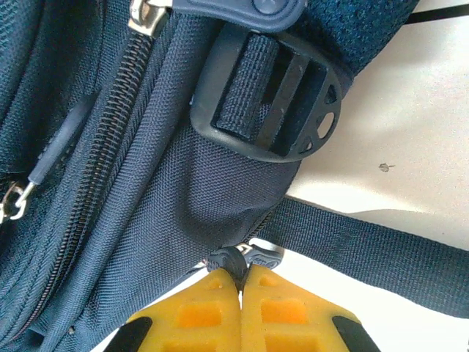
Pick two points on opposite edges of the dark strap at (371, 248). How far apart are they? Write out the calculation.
True size: about 2.4 cm
Edges: (362, 281), (378, 226)
Size in the image = sqrt((378 - 362)^2 + (281 - 226)^2) = 57 px
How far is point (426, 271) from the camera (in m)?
0.109
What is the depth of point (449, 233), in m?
0.108
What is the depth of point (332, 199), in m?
0.131
